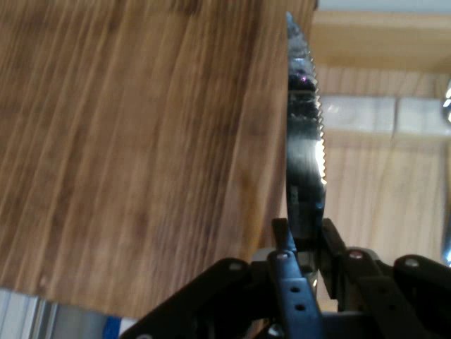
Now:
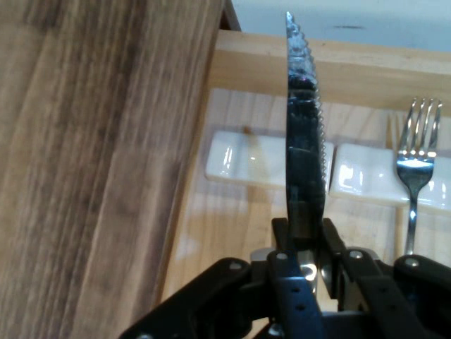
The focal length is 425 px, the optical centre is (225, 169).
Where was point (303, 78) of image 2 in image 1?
moved
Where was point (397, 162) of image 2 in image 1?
[445, 106]
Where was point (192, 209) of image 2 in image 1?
hidden
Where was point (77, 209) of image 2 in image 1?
[220, 133]
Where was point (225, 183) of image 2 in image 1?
hidden
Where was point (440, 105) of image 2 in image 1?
out of view
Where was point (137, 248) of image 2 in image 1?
[268, 156]
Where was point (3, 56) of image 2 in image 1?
[156, 34]
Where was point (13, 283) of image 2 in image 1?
[175, 187]
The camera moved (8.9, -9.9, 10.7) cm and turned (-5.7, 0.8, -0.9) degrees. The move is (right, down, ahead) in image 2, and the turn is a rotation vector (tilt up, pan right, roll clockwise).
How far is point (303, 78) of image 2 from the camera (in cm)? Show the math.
Match in image 1: it moved, so can't triangulate
Depth ≈ 16.8 cm
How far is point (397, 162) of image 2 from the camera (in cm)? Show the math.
Match in image 1: (445, 106)
Lens distortion: small
Corrected for the turn = (445, 106) rotated by (5.7, -0.8, 0.9) degrees = (443, 66)
Parallax in y = 66 - 162 = -96 px
Pixels from centre = 66 - 169 = -103 px
Depth = (focal length · move down - pixels from centre · move ahead) / parallax = (425 · (-9.9) - (-103) · 10.7) / (-96) = (-4207.5 - (-1102.1)) / (-96) = -3105.4 / (-96) = 32.3 cm
